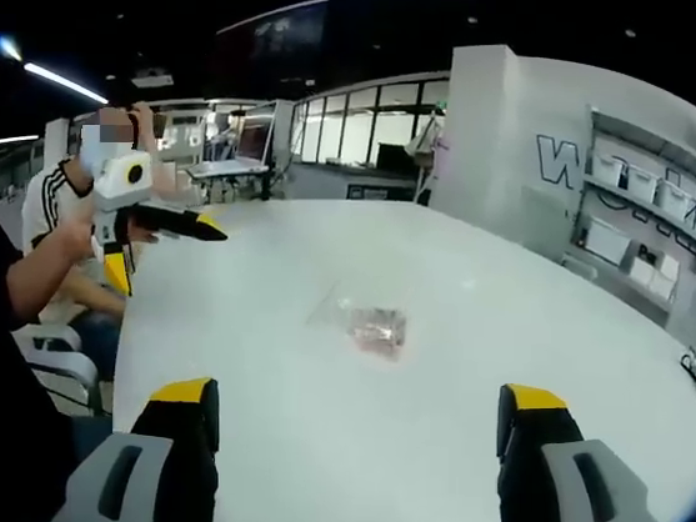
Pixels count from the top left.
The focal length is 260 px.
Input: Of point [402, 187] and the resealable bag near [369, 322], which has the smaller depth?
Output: Closer: the resealable bag near [369, 322]
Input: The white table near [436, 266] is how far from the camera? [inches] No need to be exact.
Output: Depth: 23 inches.
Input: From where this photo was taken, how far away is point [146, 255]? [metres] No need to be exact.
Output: I'd estimate 0.41 metres.
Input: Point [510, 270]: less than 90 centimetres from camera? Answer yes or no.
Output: Yes
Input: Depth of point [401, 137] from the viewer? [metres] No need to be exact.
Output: That's 3.77 metres.
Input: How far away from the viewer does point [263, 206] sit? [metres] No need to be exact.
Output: It's 0.84 metres away.
